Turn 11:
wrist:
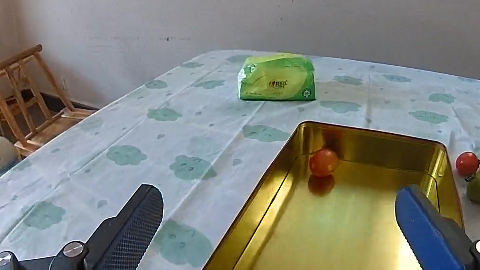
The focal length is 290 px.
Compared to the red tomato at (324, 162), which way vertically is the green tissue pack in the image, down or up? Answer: up
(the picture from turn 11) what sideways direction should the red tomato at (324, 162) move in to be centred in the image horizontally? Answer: left
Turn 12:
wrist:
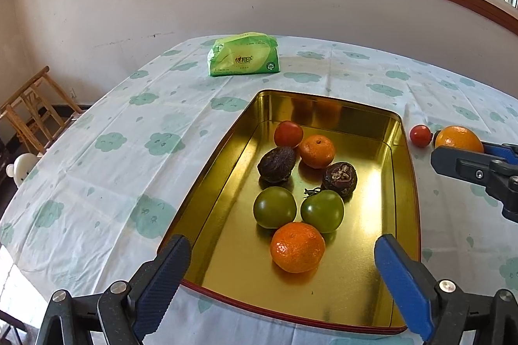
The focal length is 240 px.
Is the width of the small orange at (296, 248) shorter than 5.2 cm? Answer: yep
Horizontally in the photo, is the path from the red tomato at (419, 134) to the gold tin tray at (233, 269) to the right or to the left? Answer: left
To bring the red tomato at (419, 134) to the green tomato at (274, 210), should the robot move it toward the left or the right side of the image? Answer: left
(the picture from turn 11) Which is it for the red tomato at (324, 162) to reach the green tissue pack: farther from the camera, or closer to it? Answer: farther
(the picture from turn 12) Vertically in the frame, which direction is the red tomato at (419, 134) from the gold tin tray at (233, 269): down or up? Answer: up
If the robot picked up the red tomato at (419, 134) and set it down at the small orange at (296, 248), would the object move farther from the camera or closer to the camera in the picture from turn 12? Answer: closer
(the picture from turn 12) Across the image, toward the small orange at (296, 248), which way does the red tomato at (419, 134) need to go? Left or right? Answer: left
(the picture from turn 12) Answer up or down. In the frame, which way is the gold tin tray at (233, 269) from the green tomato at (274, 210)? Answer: down
